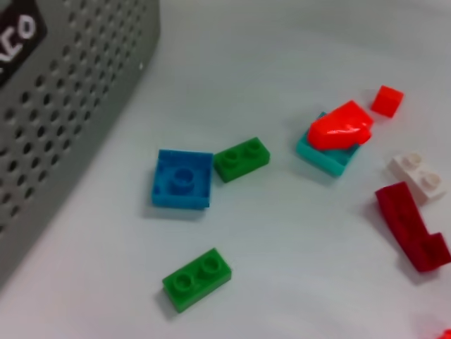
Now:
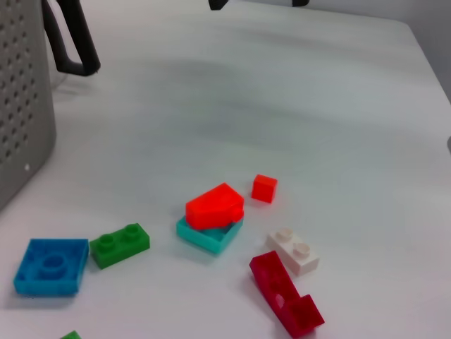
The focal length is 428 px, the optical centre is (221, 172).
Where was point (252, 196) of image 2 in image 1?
[372, 109]
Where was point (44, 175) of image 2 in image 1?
[152, 71]
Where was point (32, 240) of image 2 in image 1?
[160, 151]
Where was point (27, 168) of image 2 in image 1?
[140, 67]
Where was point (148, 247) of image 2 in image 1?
[267, 163]
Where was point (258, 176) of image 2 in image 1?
[382, 88]
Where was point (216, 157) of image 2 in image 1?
[330, 56]
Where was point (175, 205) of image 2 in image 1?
[289, 115]
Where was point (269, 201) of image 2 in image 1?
[391, 115]
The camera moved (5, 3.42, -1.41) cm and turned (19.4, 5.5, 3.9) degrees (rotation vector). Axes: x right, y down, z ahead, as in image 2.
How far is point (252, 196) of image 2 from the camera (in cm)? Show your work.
In image 1: (372, 109)
Lens distortion: small
With the camera's turn undone = (372, 109) rotated by (-19.4, -5.5, -3.9) degrees = (328, 247)
Disparity in x = 328 − 252 = 76 px
Pixels from centre = 328 − 221 = 107 px
Depth = (focal length × move right − pixels from centre × move ahead) / disparity = (428 × 5 − 107 × (-1.41)) / 76 = (2140 − (-150.87)) / 76 = 2290.87 / 76 = 30.1 cm
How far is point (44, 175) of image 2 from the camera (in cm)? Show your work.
In image 1: (152, 71)
Lens distortion: small
With the camera's turn undone = (152, 71) rotated by (-19.4, -5.5, -3.9) degrees = (109, 224)
Disparity in x = 109 − 44 = 65 px
Pixels from centre = 109 − 221 = -112 px
Depth = (focal length × move right − pixels from centre × move ahead) / disparity = (428 × 5 − (-112) × (-1.41)) / 65 = (2140 − 157.92) / 65 = 1982.08 / 65 = 30.5 cm
